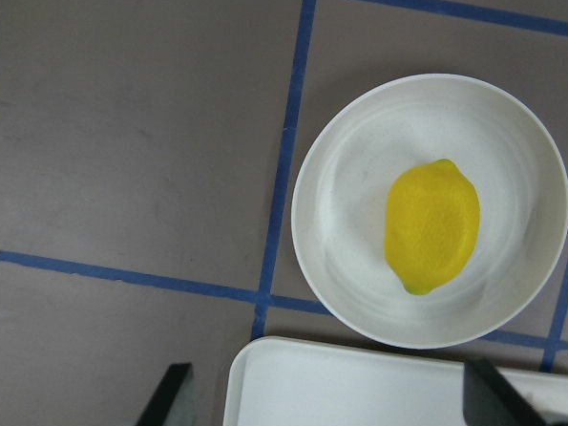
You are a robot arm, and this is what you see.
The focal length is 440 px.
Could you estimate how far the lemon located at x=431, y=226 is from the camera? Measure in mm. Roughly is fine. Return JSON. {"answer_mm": 280}
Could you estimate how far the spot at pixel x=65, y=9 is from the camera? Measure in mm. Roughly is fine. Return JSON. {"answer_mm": 325}
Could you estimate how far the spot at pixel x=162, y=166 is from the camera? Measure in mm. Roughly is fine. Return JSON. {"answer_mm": 342}
